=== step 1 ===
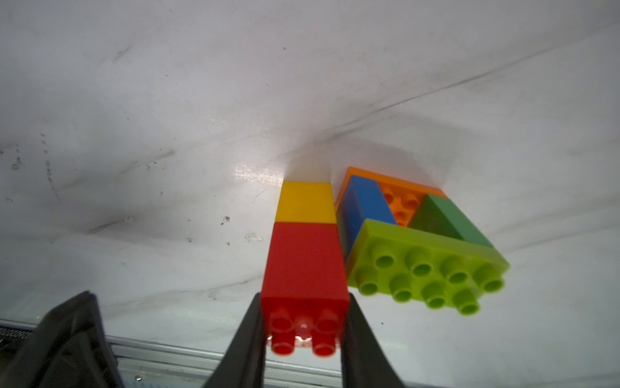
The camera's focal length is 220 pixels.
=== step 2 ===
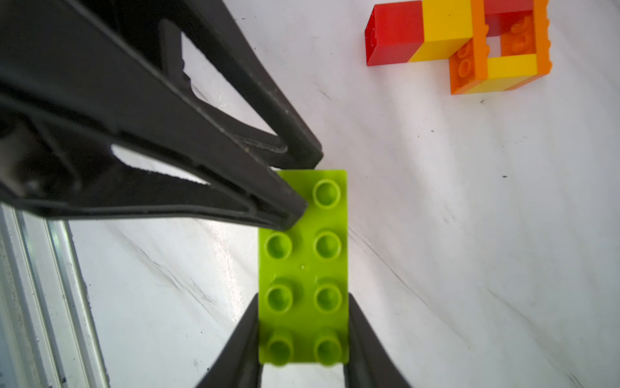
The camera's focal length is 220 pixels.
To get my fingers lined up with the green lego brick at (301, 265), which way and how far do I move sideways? 1 millimetre left.
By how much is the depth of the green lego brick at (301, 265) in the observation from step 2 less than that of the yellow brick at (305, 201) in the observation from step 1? 47 millimetres.
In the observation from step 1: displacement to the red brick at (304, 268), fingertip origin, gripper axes 0 millimetres left, then 24 millimetres up, then 1 millimetre back.
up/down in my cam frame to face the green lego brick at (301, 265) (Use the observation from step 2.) Up.
